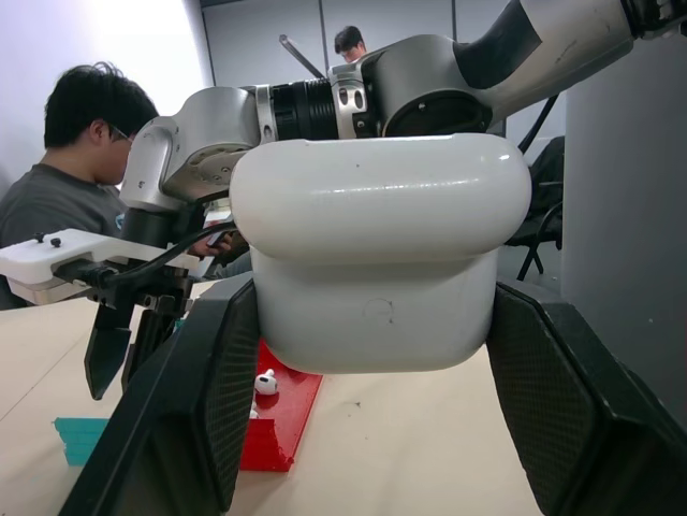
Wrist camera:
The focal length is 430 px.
The estimated depth of the spot at pixel (391,330) from the camera is 0.087 m.
In camera coordinates, the spot at pixel (594,491) has a depth of 0.063 m.
The z-distance from the camera to the spot at pixel (238,335) is 0.077 m.
